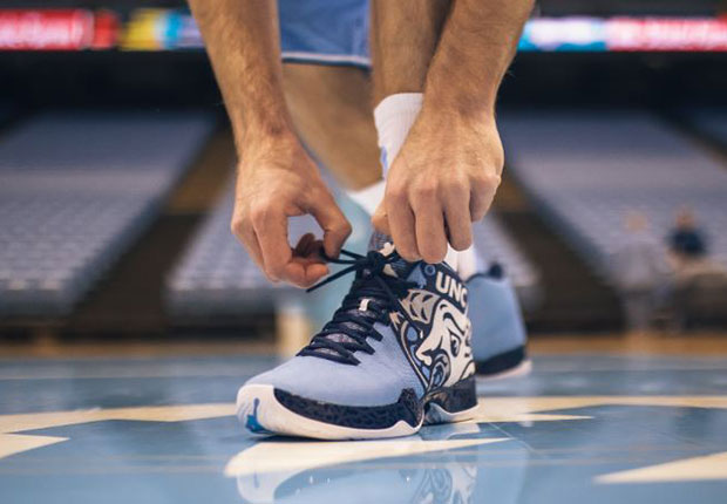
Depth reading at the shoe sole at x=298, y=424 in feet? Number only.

3.7

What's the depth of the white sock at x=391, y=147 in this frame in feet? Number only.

4.2

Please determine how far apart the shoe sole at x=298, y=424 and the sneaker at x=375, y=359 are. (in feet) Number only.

0.3

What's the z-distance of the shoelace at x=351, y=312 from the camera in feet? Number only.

4.0

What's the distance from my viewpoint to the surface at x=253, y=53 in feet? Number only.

4.2

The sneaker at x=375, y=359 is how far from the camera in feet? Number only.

3.9

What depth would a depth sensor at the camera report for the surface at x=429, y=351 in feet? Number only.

4.0

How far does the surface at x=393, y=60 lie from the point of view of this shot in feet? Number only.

4.1

